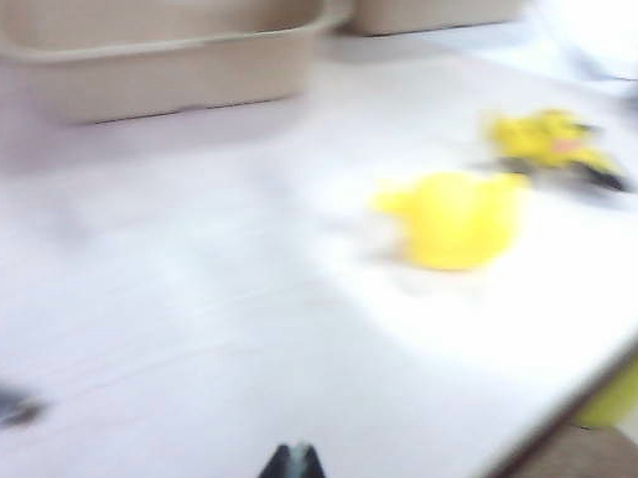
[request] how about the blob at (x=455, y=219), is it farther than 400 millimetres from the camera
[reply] no
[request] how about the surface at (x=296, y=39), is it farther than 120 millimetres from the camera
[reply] yes
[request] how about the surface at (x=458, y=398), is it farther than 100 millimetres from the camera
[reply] yes
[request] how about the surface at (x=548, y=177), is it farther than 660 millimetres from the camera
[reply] no
